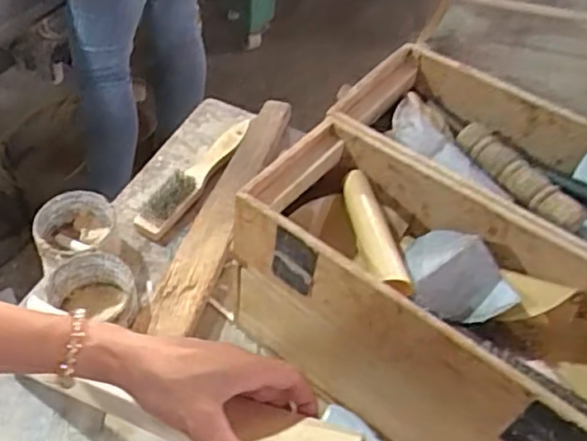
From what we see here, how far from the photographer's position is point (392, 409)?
0.51 metres

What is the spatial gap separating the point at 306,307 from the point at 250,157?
0.852 ft

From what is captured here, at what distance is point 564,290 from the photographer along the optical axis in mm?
467

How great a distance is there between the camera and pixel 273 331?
55.1cm

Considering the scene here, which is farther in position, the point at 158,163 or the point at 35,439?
the point at 158,163

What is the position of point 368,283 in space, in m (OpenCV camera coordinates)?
(0.046, 0.042, 0.429)

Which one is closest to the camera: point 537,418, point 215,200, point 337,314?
point 537,418

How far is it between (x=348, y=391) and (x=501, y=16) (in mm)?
1987

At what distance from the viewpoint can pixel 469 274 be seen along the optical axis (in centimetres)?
46.6

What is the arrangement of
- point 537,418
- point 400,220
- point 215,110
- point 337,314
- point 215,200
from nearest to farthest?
point 537,418 < point 337,314 < point 400,220 < point 215,200 < point 215,110

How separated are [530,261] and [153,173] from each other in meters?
0.40

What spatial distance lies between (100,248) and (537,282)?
0.36 m

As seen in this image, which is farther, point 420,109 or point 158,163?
point 158,163

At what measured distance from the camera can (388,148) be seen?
0.51 meters

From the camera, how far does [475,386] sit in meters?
0.42

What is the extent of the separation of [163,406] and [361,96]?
307 millimetres

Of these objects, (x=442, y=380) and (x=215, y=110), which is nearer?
(x=442, y=380)

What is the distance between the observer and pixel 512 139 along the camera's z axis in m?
0.59

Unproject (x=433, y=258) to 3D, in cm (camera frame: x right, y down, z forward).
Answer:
(9.4, 2.8, 47.3)

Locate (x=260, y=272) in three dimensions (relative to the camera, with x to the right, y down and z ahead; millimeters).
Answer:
(-28, 42, 502)

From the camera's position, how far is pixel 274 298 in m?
0.52

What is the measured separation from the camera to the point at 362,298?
1.441 ft

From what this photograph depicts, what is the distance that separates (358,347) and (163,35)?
1.03 metres
